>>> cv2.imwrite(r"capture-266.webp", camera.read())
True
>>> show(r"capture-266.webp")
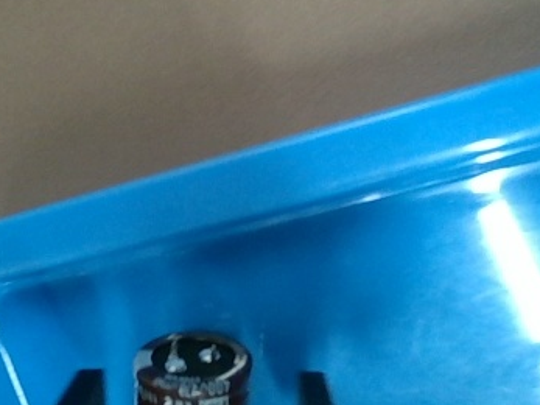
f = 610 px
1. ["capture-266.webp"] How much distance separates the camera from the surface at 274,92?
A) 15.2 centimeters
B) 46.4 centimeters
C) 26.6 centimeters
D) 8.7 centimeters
A) 15.2 centimeters
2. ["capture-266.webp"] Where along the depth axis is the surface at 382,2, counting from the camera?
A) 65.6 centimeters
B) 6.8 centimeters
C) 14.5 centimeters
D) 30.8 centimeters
C) 14.5 centimeters
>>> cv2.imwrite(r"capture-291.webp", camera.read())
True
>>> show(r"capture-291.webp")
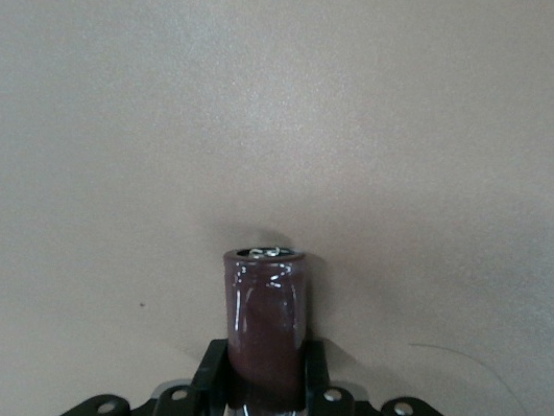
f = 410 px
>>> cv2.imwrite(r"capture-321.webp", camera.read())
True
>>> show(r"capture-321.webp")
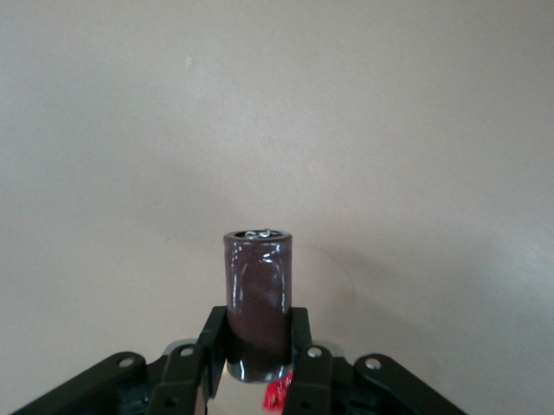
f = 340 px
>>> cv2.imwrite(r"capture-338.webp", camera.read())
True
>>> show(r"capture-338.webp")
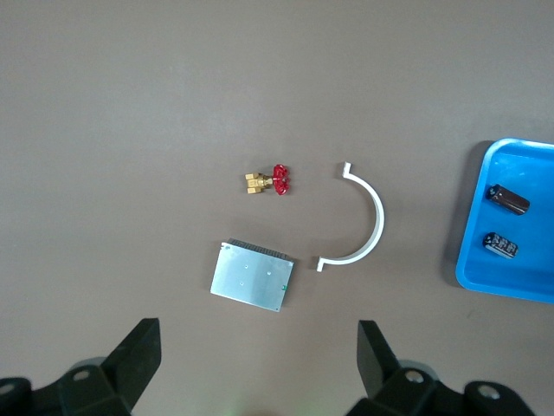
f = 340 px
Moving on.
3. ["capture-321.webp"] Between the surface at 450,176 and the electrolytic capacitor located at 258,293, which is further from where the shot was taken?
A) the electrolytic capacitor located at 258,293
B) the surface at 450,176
B) the surface at 450,176
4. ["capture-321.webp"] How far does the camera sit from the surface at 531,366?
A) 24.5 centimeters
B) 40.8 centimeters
A) 24.5 centimeters
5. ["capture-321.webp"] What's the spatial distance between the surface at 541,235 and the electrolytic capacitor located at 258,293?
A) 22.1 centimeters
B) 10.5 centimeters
A) 22.1 centimeters
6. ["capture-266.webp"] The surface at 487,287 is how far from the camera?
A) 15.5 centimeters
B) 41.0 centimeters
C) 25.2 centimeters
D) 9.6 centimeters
A) 15.5 centimeters
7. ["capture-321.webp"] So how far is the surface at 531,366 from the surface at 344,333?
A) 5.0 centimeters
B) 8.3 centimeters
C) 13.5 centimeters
C) 13.5 centimeters
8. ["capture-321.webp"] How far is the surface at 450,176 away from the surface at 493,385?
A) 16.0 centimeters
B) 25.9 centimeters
A) 16.0 centimeters
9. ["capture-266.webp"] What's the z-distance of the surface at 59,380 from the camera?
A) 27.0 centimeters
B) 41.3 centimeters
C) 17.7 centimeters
C) 17.7 centimeters
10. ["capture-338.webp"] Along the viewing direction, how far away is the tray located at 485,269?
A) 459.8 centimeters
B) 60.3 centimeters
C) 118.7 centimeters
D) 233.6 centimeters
B) 60.3 centimeters
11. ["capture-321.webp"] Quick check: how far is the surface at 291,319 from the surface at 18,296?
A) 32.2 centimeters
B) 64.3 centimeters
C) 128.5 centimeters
A) 32.2 centimeters
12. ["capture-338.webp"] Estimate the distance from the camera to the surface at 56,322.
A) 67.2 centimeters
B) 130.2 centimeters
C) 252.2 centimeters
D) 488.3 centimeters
A) 67.2 centimeters
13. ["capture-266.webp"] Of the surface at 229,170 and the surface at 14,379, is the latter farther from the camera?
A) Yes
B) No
A) Yes
